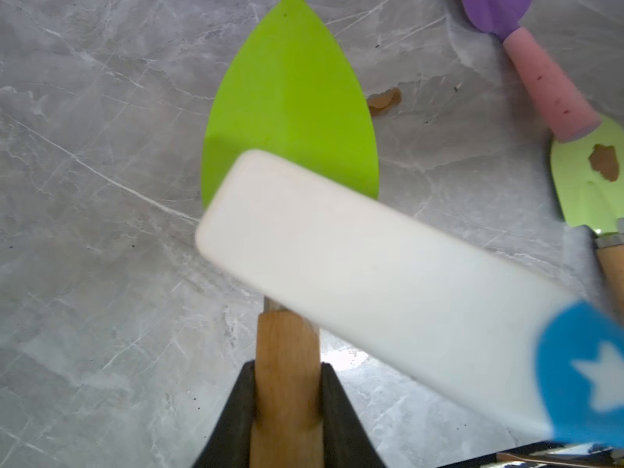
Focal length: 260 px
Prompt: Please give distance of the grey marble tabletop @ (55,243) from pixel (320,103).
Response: I'd say 30.6 cm.

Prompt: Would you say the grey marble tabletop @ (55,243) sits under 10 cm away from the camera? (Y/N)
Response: N

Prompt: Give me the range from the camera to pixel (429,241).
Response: Maybe 6.6 cm.

